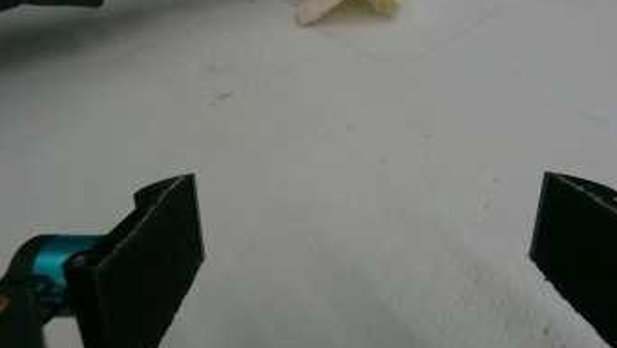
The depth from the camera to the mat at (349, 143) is 21.6cm.
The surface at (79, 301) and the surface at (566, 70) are 29.5cm apart.
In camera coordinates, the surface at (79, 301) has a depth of 6.3cm.
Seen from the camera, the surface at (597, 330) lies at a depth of 7.7cm.
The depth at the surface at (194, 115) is 23.9cm.
